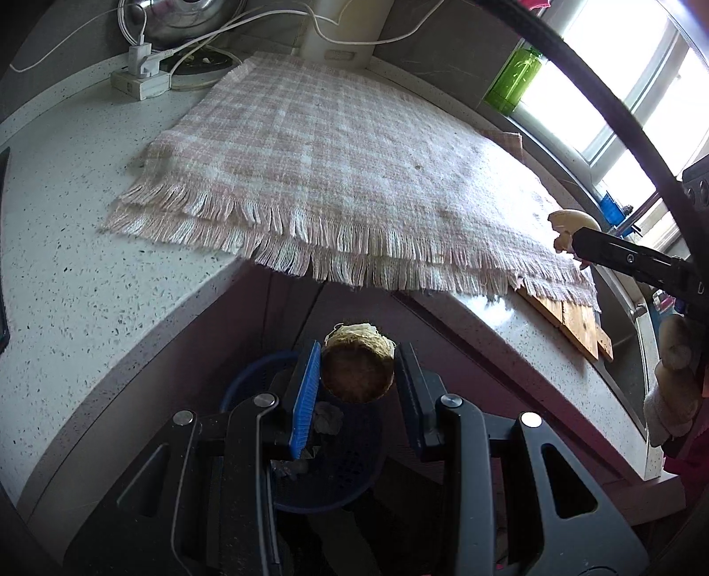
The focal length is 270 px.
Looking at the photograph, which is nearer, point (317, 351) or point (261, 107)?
point (317, 351)

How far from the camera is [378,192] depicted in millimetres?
235

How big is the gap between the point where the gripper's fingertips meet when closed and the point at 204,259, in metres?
0.111

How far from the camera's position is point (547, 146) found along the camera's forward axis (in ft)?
1.879

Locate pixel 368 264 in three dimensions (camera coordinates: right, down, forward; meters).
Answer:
(0.010, -0.012, 0.213)

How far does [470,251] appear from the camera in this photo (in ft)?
0.781

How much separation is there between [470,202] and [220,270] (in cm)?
25.5

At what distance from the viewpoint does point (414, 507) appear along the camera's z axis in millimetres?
717

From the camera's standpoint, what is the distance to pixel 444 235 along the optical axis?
0.238 metres

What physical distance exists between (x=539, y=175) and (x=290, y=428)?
2.474 feet

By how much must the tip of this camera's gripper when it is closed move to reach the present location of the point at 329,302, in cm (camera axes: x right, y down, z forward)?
(-3.5, -0.5, 23.9)

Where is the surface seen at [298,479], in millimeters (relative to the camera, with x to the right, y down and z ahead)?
(-102, 357, 385)

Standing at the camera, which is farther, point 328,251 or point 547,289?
point 547,289

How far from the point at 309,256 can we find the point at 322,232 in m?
0.022

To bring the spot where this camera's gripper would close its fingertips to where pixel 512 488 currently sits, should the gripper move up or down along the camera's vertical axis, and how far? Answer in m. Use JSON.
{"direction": "down", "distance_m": 0.024}

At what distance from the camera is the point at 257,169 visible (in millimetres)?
201

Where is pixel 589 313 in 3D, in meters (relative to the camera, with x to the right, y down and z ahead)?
(0.328, 0.047, 0.276)

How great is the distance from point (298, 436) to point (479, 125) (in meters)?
0.739

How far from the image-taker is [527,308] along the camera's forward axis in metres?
0.248

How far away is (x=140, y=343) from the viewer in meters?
0.117

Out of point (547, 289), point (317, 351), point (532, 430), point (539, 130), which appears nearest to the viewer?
point (532, 430)

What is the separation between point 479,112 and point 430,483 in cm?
121.5

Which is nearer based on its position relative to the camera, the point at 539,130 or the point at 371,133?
the point at 371,133

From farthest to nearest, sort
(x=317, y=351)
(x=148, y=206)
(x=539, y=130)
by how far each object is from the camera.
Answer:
1. (x=539, y=130)
2. (x=148, y=206)
3. (x=317, y=351)

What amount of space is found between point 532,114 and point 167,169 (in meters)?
0.852

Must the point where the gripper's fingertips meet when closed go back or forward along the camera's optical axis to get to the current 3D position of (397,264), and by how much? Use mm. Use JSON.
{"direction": "forward", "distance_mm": 85}

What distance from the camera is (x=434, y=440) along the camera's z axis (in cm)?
6.4
